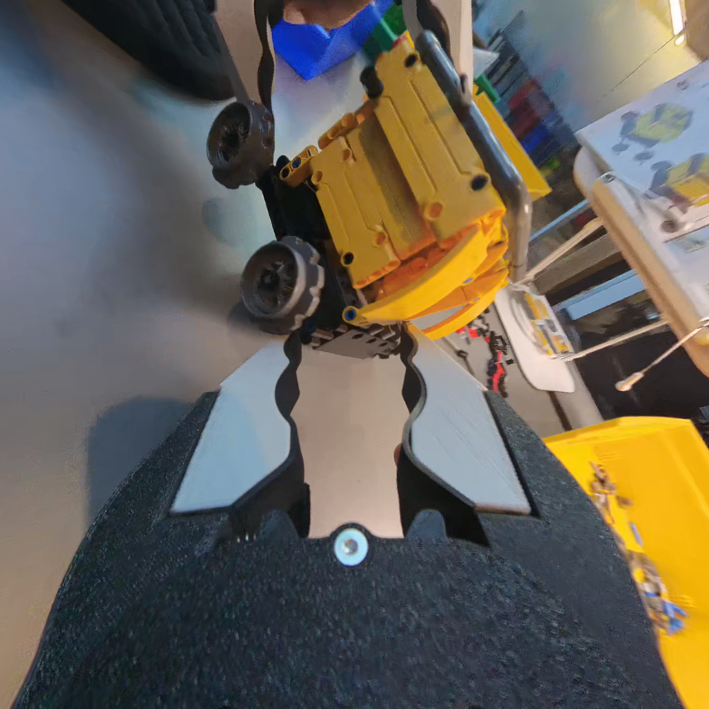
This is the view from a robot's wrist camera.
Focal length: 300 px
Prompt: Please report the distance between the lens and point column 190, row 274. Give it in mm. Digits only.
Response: 169

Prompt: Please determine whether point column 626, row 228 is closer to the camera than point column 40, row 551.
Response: No.

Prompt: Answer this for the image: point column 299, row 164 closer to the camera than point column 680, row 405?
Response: Yes.

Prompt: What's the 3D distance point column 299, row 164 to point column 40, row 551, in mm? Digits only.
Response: 178

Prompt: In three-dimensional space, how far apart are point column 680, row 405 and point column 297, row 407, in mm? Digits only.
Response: 2313

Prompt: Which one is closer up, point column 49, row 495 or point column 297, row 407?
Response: point column 49, row 495

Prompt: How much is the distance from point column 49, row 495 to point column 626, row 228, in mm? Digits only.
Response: 503

